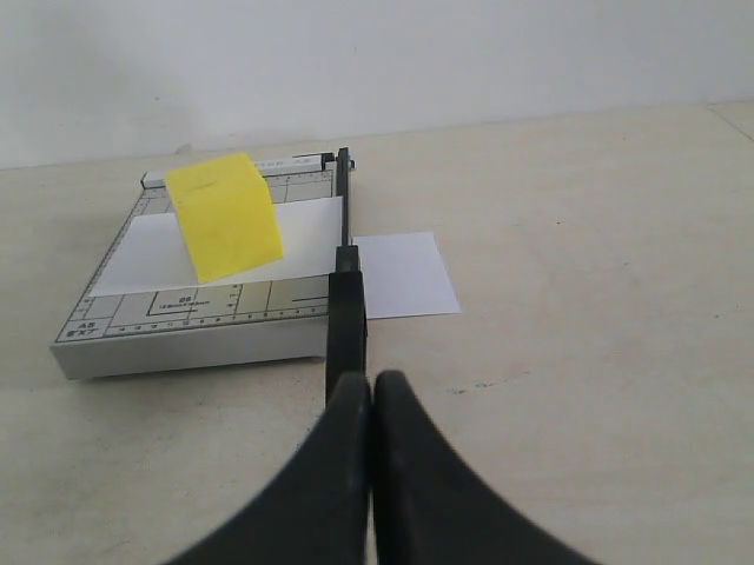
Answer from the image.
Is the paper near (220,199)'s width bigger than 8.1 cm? Nope
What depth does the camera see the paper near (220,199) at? I'd say 37.6 cm.
